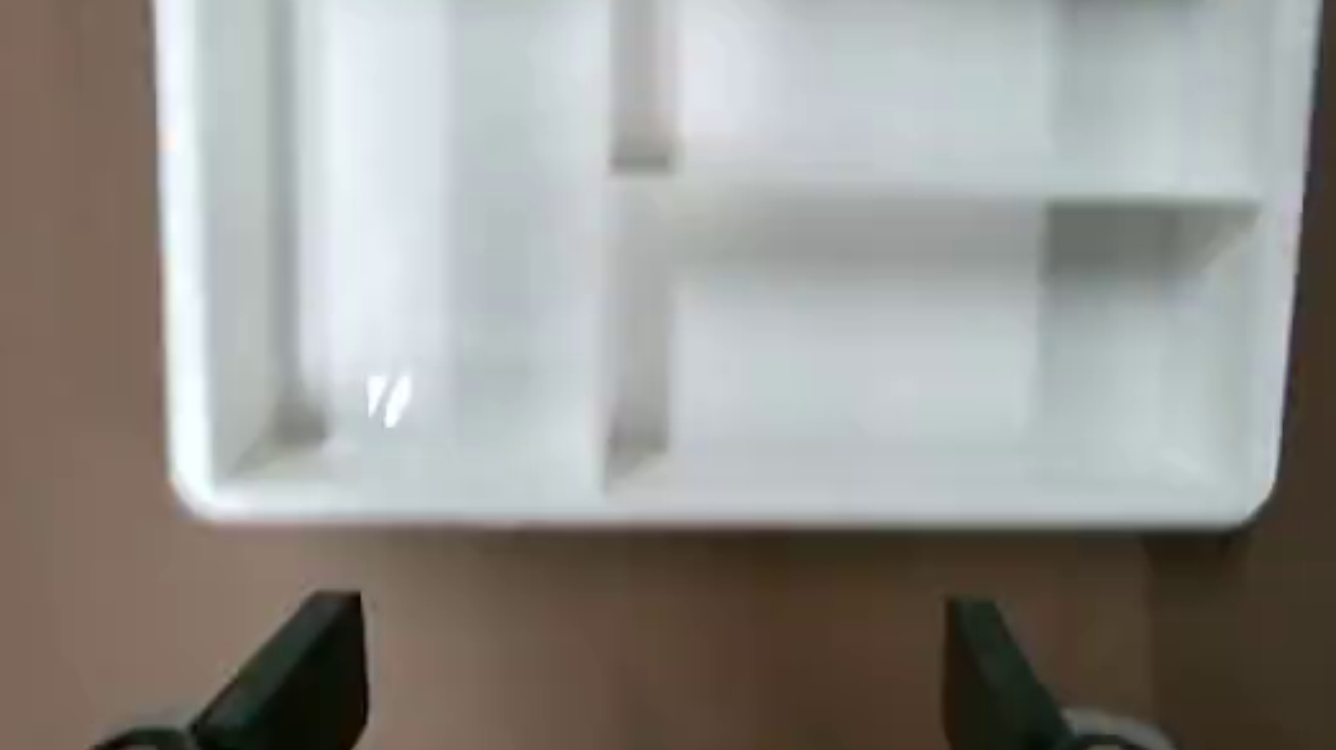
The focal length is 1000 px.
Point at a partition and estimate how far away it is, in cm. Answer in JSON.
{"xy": [733, 159], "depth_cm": 23.5}
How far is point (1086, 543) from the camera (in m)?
0.252
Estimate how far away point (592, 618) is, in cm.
24.7
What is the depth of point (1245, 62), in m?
0.219
